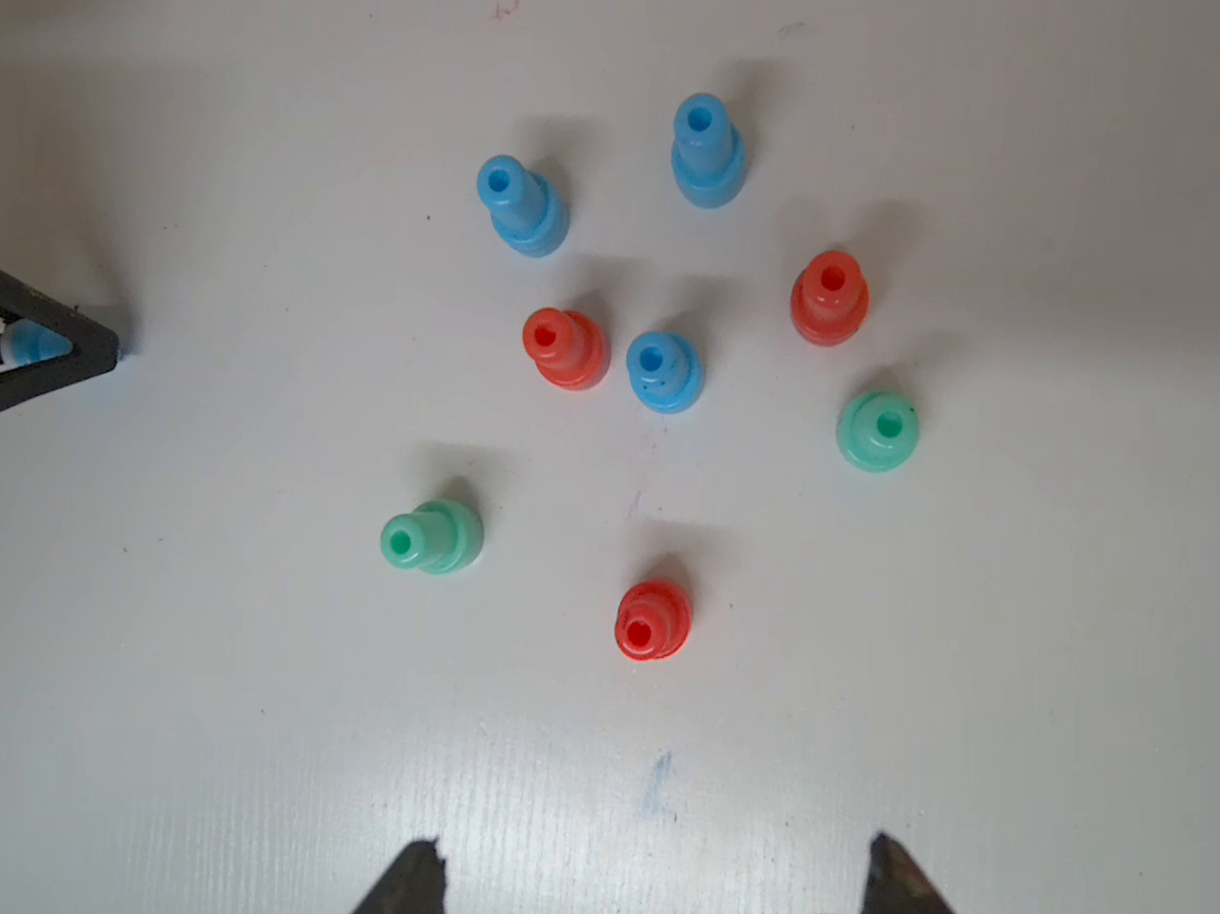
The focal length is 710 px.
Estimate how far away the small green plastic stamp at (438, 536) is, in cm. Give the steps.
Physical size ~ 3.7 cm
Edges: (381, 536), (482, 536)
Apparent size = 482 - 381 = 101 px
Depth = focal length * physical size / apparent size = 710 * 3.7 / 101 = 26.0 cm
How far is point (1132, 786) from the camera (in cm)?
23.9
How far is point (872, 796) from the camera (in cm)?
25.2
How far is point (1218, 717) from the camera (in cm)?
23.5
